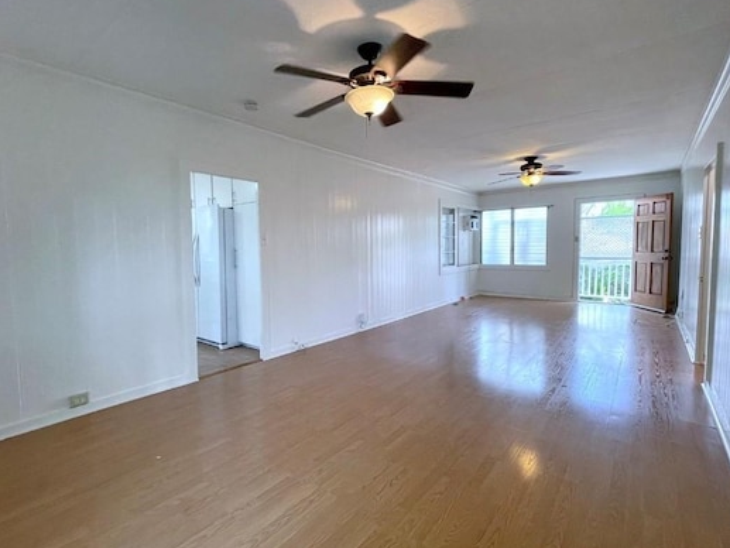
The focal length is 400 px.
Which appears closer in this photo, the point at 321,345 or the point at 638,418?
the point at 638,418

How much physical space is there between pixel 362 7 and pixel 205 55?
3.79 feet

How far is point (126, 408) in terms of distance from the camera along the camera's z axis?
120 inches

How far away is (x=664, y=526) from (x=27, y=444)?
3.57 metres

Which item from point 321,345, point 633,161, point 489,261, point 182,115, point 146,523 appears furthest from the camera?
point 489,261

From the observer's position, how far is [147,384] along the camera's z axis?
334 cm

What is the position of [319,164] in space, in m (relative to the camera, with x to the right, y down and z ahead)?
(-0.60, -1.41, 5.11)

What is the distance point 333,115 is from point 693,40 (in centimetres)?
264

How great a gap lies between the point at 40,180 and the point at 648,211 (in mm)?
8667

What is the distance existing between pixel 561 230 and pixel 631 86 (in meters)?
5.55

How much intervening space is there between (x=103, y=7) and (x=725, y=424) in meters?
4.39

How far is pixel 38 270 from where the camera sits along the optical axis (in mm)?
2657

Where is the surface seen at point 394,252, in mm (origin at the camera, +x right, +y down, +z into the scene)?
(467, -365, 6725)

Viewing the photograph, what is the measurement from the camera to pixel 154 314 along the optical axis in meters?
3.39

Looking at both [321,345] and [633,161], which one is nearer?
[321,345]

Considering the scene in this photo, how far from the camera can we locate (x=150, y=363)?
133 inches

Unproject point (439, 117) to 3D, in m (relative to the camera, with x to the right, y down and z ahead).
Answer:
(0.71, -1.53, 3.97)

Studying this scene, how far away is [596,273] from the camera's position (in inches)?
351

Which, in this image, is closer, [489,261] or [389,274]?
[389,274]

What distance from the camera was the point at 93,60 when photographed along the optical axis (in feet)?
8.53

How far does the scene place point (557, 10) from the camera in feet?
7.42

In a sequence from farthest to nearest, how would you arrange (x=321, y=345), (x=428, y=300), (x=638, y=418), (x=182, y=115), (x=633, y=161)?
(x=428, y=300), (x=633, y=161), (x=321, y=345), (x=182, y=115), (x=638, y=418)

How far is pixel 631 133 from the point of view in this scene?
190 inches
